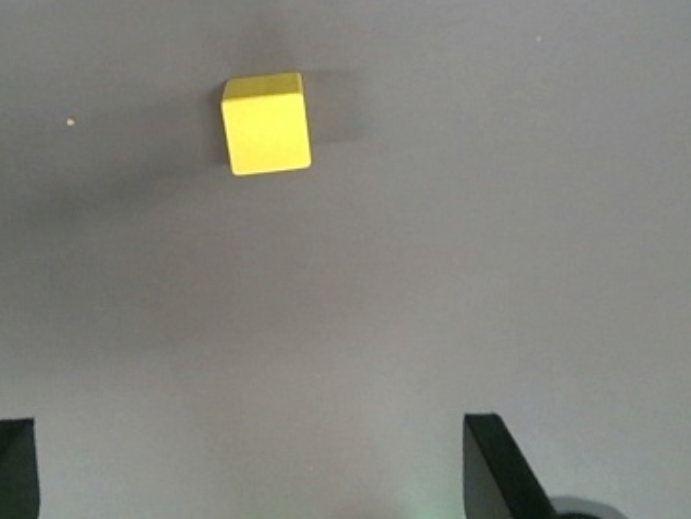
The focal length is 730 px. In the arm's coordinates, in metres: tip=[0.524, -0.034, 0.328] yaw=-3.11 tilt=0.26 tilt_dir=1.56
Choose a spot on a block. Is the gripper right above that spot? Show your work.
Block: pixel (264, 124)
Going straight down, the gripper lands at: (280, 69)
Offset right in the image: about -0.009 m
Offset up in the image: about -0.023 m
Image right, in the arm's axes = (cos(yaw), sin(yaw)) = (cos(-3.11), sin(-3.11)) = (-1.000, -0.032)
Image up, in the arm's axes = (-sin(yaw), cos(yaw)) = (0.032, -1.000)
Move = offset right * image right + offset up * image up = -0.009 * (-1.000, -0.032) + (-0.023) * (0.032, -1.000) = (0.008, 0.023) m
New position = tip + move = (0.524, -0.034) + (0.008, 0.023) = (0.532, -0.011) m
Length of the move = sqrt(0.008^2 + 0.023^2) = 0.024 m
Lined up (within 0.02 m)? 0.024 >= 0.02, so no
